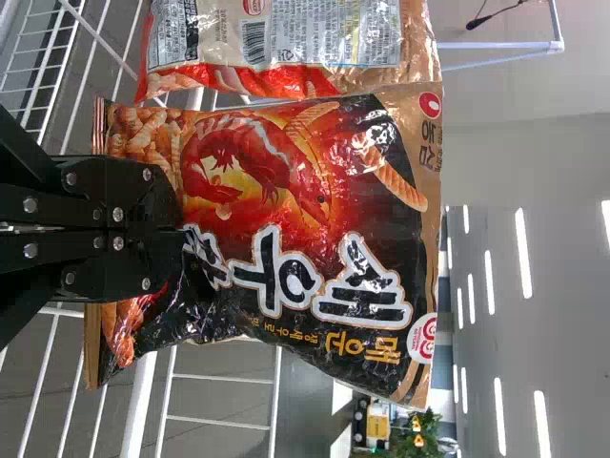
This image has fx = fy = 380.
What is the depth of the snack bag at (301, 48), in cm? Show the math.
Actual span ≈ 19.7 cm
Opposite edges: (142, 51), (435, 46)
Span in pixels = √((435 - 142)² + (51 - 46)²) = 293 px
Distance from the camera = focal length · actual span / span in pixels = 380 · 19.7 / 293 = 25.5 cm
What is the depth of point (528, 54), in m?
1.13
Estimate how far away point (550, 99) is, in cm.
126.5
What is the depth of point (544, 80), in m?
1.29
